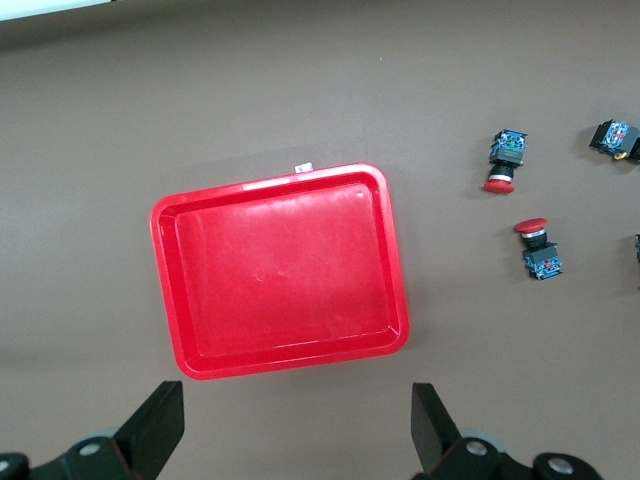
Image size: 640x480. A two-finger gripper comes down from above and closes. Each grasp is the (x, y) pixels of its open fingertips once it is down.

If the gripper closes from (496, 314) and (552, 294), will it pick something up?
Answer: No

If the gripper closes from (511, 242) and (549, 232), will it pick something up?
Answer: Yes

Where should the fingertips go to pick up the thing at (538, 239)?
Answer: [[508, 261], [562, 238]]

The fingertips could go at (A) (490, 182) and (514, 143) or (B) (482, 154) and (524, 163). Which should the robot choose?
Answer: B

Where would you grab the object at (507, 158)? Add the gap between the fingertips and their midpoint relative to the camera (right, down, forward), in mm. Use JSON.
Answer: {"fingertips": [[480, 159], [524, 166]], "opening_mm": 60, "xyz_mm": [245, -111, 526]}

